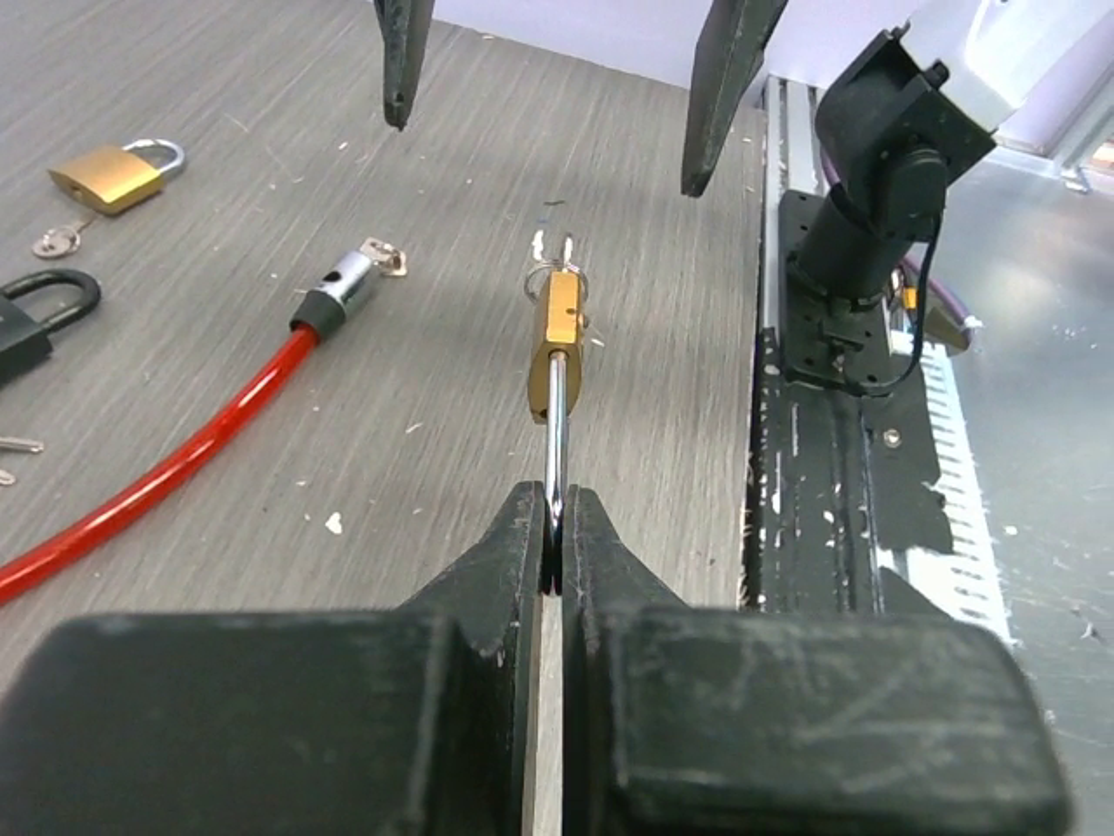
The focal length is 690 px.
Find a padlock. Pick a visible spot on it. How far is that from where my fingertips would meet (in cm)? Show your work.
Where the fingertips would meet: pixel (547, 498), depth ≈ 14.9 cm
Padlock: pixel (110, 178), depth ≈ 40.3 cm
Ahead = object depth - fingertip depth = 40.3 - 14.9 = 25.4 cm
Right of the fingertips ≈ -26.5 cm
Down from the fingertips ≈ -16.2 cm
Total distance = √(ahead² + right² + down²) = √(25.4² + (-26.5)² + (-16.2)²) = 40.1 cm
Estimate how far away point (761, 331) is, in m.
0.44
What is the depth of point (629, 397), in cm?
38.8
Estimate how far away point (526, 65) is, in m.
0.61
